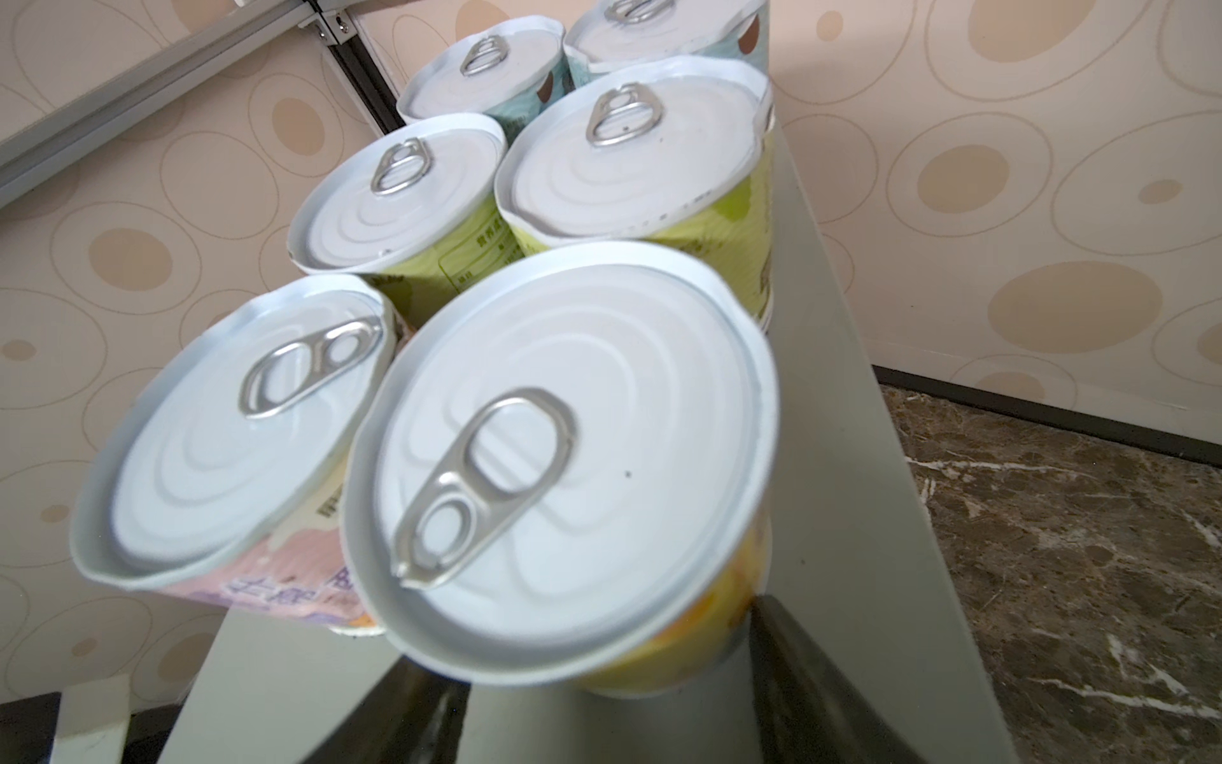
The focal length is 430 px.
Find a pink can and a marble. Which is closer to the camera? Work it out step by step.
Pink can: pixel (205, 518), depth ≈ 8.3 cm
Marble: pixel (1075, 523), depth ≈ 37.5 cm
Comparison: 8.3 < 37.5
Closer: pink can
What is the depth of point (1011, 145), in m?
0.315
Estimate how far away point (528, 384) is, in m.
0.078
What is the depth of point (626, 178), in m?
0.106
